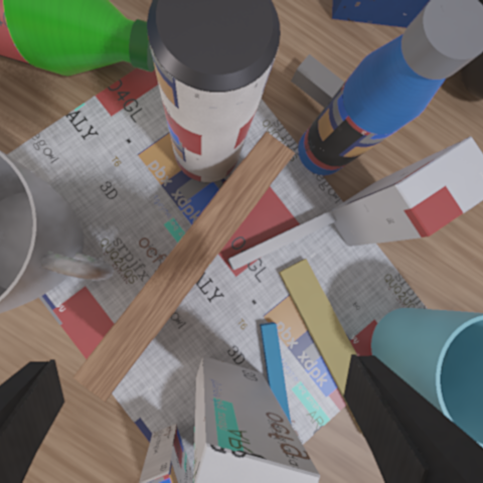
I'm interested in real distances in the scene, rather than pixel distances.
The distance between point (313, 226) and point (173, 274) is 4.9 inches.
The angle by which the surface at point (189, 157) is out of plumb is 0°.
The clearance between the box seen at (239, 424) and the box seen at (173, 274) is 1.6 inches.
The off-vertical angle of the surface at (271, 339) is 90°.
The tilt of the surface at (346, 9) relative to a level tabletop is 90°.
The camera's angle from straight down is 9°.
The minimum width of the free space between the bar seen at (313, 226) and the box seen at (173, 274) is 0.4 inches.
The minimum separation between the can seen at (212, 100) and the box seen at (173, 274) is 0.3 inches.
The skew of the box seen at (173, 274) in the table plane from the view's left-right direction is 53°.
